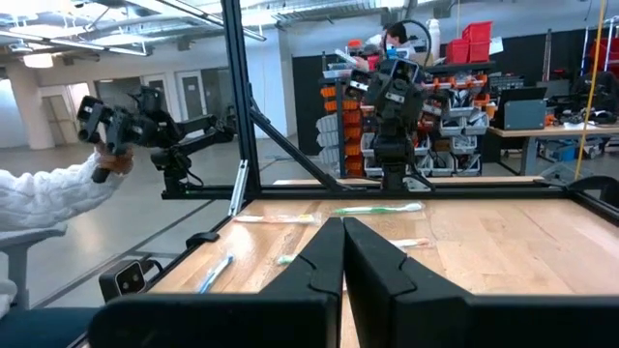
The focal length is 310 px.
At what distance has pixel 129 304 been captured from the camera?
35 millimetres

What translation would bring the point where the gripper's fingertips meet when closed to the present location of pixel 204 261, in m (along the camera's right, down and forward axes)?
(-0.186, 0.122, 0.406)

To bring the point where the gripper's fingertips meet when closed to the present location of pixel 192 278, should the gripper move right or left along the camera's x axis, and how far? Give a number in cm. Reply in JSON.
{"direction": "left", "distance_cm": 18.6}

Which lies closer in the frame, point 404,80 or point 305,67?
point 404,80

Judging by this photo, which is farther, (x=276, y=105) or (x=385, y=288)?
(x=276, y=105)

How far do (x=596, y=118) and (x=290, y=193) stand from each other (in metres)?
2.375

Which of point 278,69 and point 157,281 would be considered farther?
point 278,69

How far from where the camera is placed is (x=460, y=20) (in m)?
3.804

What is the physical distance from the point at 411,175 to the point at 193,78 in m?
4.625

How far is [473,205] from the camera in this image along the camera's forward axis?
66.8cm

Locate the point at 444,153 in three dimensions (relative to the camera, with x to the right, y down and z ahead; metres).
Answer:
(0.961, -0.165, 2.259)

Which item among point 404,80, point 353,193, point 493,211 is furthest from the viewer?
point 353,193

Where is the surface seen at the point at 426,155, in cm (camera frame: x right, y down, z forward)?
(81.9, -15.0, 223.6)

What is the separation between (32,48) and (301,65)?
12.445ft

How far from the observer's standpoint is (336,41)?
432.3cm

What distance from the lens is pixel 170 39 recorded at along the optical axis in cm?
456.6

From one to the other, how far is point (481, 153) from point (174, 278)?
224.4cm

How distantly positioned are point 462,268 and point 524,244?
5.31 inches

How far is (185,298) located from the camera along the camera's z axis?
3.5 centimetres

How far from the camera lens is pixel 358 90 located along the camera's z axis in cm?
58.1

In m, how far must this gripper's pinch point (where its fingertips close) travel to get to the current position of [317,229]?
0.504

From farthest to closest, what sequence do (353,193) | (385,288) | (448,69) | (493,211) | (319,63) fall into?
(319,63)
(448,69)
(353,193)
(493,211)
(385,288)

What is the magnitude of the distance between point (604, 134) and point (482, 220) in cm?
201.5

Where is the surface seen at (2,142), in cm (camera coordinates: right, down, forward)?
(-421.5, -45.9, 425.4)

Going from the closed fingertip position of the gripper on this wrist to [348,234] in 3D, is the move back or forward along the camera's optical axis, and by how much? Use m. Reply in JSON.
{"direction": "back", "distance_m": 0.019}

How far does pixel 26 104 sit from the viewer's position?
4421mm

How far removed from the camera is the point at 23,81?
4.404 metres
